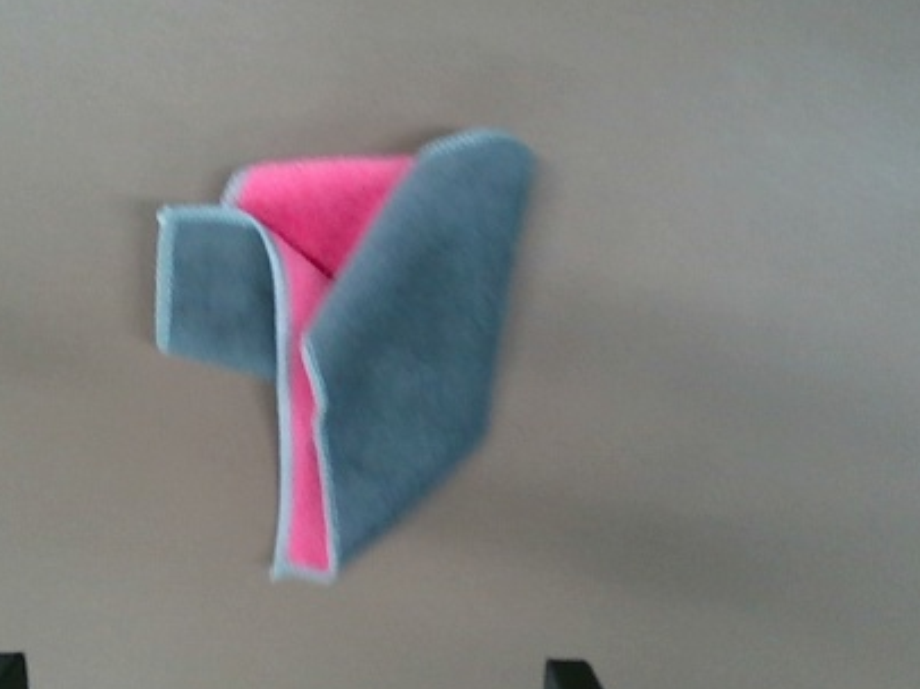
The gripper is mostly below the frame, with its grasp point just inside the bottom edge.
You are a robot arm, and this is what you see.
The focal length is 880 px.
Work out where to send the fingers, relative to themselves, to reach the towel @ (343, 279). Reply in plain English. Head 0.9 cm right, 6.8 cm up and 22.0 cm forward.
